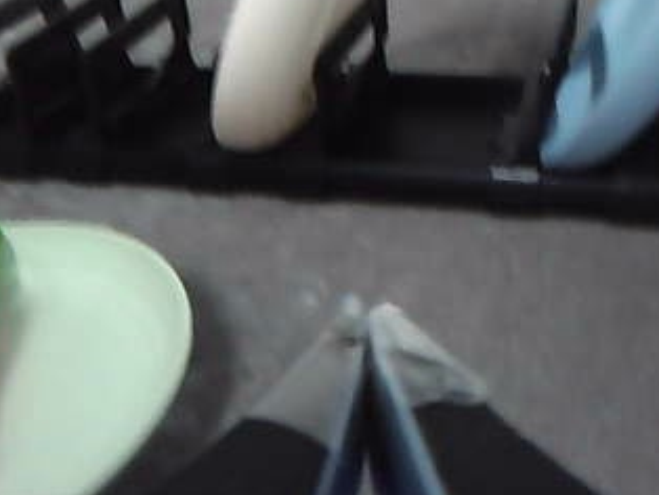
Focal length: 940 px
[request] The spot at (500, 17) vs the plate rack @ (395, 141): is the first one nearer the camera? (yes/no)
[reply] no
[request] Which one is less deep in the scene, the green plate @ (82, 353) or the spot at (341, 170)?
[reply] the green plate @ (82, 353)
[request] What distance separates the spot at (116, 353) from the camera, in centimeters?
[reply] about 39.1cm
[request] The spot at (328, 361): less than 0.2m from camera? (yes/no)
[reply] yes
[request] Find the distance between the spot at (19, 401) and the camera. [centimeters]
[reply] about 37.7cm
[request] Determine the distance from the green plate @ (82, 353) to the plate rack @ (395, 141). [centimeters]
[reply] about 19.7cm
